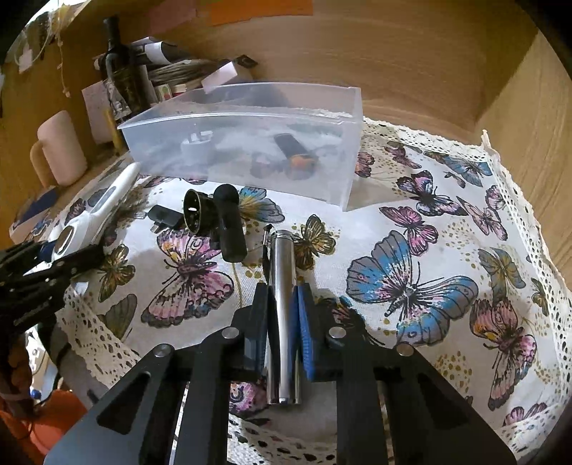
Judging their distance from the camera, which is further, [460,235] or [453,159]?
[453,159]

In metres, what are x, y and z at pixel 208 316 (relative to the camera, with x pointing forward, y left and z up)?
(0.119, 0.042, -0.046)

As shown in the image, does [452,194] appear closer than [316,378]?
No

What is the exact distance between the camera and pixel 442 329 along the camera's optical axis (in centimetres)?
9.1

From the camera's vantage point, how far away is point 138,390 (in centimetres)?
4.8

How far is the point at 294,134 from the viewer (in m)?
0.145

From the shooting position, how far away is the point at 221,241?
139mm

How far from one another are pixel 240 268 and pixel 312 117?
0.111 metres

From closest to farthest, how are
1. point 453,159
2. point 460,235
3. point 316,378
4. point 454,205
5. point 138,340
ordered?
point 316,378
point 138,340
point 460,235
point 454,205
point 453,159

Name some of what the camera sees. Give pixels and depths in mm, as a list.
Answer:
- white tablecloth (360,229): 162 mm
- polished silver metal cylinder (283,307): 106 mm

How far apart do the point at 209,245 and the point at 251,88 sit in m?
0.242

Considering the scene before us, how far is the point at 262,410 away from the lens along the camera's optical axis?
0.082 metres

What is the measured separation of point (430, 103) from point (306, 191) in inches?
12.97

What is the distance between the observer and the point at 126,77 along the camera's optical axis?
23.1cm

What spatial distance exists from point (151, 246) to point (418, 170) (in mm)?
293

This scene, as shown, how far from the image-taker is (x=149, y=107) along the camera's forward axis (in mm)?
309

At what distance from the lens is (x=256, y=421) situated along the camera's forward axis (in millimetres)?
76

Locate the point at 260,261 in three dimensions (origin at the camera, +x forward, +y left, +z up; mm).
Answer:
(146, 13, -16)
